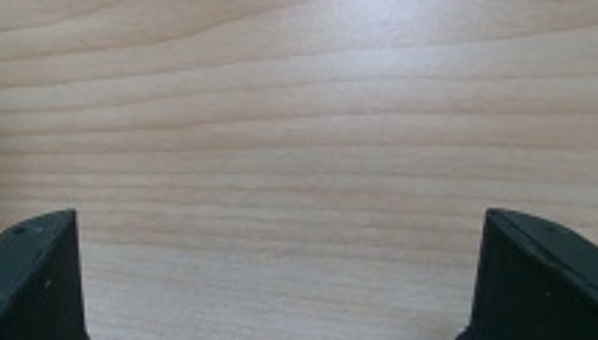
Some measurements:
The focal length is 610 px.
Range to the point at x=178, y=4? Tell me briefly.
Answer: Somewhere near 174 mm.
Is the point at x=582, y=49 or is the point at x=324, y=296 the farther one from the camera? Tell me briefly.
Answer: I think the point at x=582, y=49.
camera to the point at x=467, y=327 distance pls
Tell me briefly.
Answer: 116 mm.
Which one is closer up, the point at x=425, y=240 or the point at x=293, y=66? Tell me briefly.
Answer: Closer: the point at x=425, y=240
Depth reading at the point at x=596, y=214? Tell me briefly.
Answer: 134 mm, roughly.
